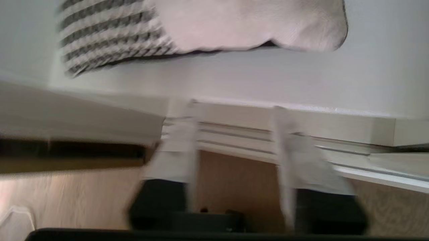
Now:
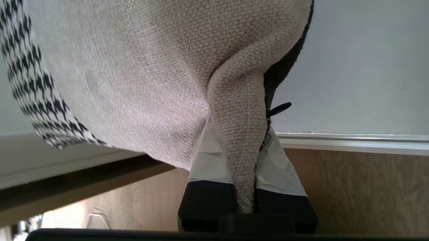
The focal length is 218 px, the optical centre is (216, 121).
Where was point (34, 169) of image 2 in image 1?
[21, 121]
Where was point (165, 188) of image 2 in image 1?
[124, 186]
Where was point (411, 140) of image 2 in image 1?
[360, 167]
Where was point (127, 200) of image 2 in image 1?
[71, 196]
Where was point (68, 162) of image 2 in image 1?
[56, 124]
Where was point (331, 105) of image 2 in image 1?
[306, 130]
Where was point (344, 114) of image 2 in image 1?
[314, 139]
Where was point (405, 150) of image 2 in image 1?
[354, 174]
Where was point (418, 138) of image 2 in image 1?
[364, 165]
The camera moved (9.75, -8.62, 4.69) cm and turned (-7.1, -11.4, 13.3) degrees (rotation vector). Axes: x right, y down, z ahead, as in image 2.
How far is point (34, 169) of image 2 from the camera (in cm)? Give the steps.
Match in image 1: (21, 121)
Lens distortion: small
Without the rotation = (21, 121) rotated by (7.1, 11.4, -13.3) degrees = (90, 130)
Parallax in x = 90 - 34 = 56 px
Pixels from centre = 90 - 216 = -126 px
Depth = (focal length * move right - pixels from centre * move ahead) / parallax = (218 * 9.75 - (-126) * 4.69) / 56 = (2125.5 - (-590.94)) / 56 = 2716.44 / 56 = 48.5 cm
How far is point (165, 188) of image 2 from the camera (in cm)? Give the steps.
Match in image 1: (124, 186)
Lens distortion: small
Without the rotation = (124, 186) rotated by (7.1, 11.4, -13.3) degrees = (186, 168)
Parallax in x = 186 - 165 = 21 px
Pixels from centre = 186 - 216 = -30 px
Depth = (focal length * move right - pixels from centre * move ahead) / parallax = (218 * 9.75 - (-30) * 4.69) / 21 = (2125.5 - (-140.7)) / 21 = 2266.2 / 21 = 107.9 cm
